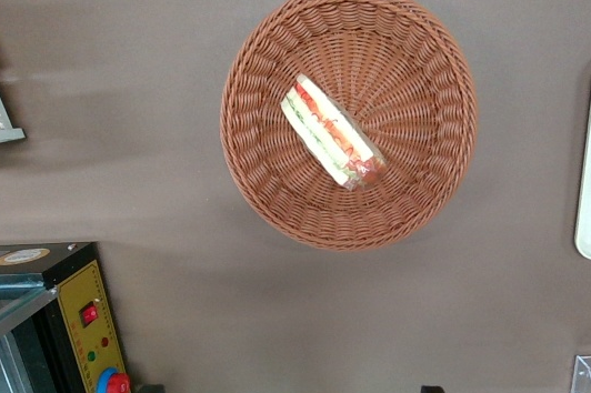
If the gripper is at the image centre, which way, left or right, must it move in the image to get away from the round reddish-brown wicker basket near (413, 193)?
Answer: left
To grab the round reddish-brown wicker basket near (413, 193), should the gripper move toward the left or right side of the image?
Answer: right
